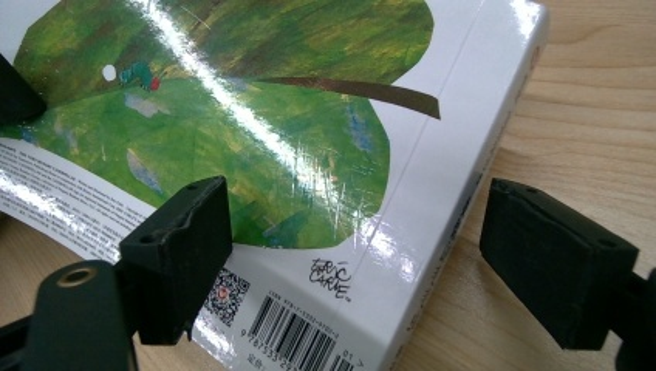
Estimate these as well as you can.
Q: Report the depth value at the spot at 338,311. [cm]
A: about 7.9 cm
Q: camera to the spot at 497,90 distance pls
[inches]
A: about 3.2 in
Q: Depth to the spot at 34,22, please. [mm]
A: about 130 mm
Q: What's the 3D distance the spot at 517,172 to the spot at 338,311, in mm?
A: about 83 mm
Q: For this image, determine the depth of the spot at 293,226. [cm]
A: about 8.6 cm
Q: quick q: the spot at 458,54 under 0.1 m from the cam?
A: yes
